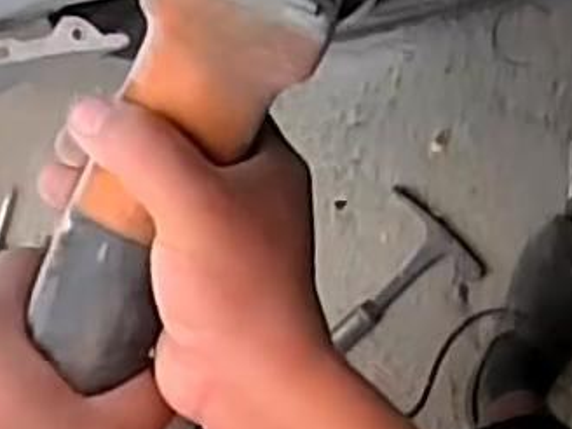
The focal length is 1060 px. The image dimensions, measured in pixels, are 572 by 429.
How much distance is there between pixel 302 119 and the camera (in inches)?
50.82

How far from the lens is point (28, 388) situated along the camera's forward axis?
1.358 feet

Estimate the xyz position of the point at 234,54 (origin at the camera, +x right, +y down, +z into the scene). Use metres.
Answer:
(-0.018, -0.060, 0.402)

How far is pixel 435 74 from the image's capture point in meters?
1.295

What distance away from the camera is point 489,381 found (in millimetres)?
1247

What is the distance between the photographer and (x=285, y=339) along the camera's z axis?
401mm

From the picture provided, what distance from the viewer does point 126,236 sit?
0.415 m

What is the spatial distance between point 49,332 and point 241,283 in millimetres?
79

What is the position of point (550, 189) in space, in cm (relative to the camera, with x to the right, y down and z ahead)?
(32.9, -3.1, 129.5)

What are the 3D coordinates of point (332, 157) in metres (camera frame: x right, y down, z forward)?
(0.058, -0.069, 1.298)

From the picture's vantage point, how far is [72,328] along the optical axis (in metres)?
0.426

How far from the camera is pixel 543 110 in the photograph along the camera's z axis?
129.6 cm

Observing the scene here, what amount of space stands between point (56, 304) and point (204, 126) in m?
0.089

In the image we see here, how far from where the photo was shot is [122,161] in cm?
40.4
